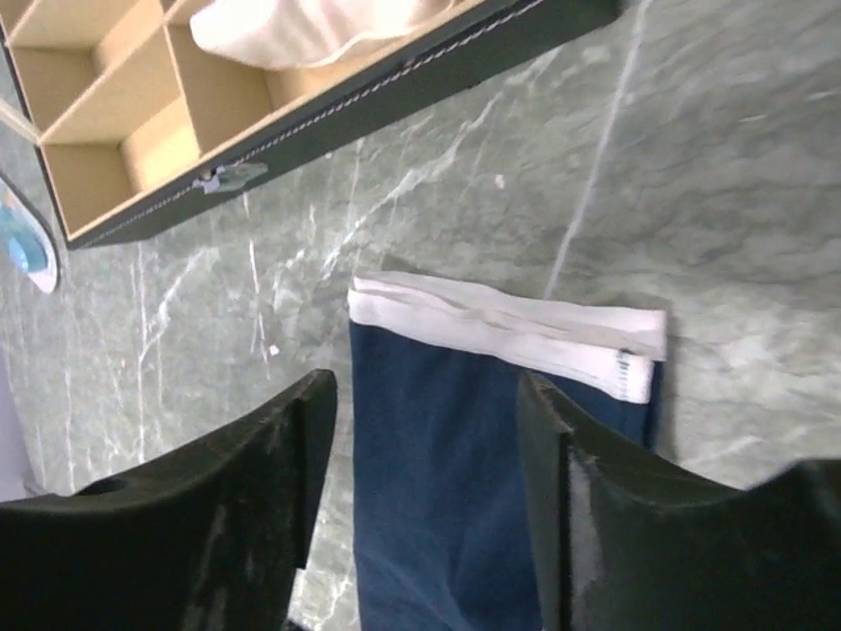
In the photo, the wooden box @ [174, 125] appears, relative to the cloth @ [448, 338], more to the left.
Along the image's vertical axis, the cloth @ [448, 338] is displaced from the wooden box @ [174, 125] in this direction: down.
